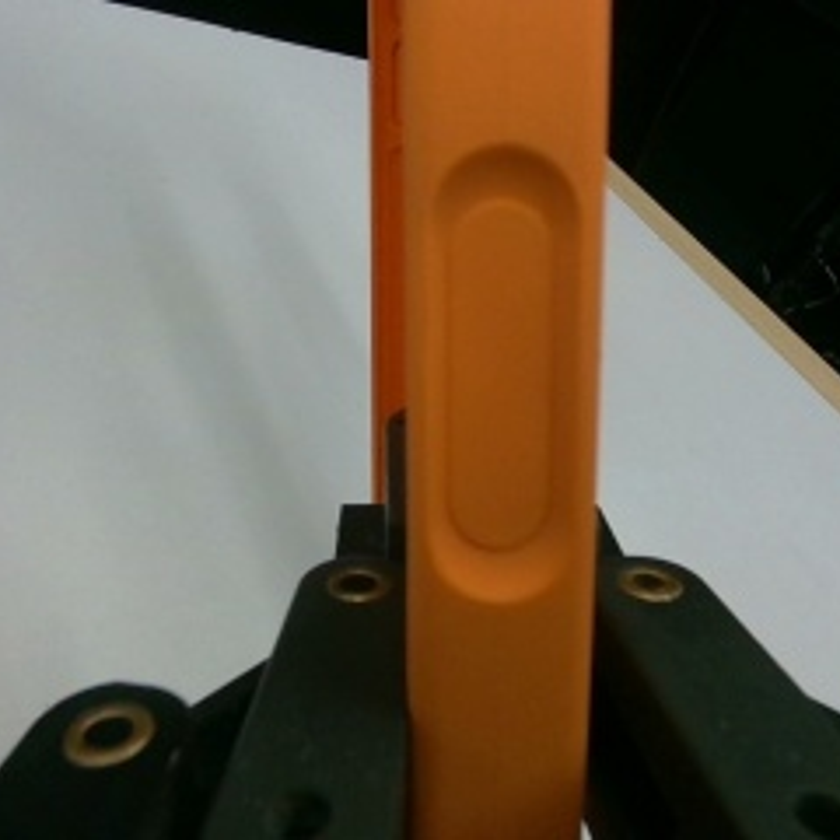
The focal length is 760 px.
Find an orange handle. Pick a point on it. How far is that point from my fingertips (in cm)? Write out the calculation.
Where the fingertips would meet: at (457, 463), depth ≈ 11.2 cm
Orange handle: at (505, 57), depth ≈ 4.6 cm
Forward = object depth − fingertip depth = 4.6 − 11.2 = -6.6 cm
Right of the fingertips ≈ -0.2 cm
Down from the fingertips ≈ -2.8 cm
Straight-line distance = √(forward² + right² + down²) = √((-6.6)² + (-0.2)² + (-2.8)²) = 7.2 cm
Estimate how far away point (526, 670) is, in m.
0.055
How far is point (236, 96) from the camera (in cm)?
42.8
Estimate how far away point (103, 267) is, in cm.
28.1
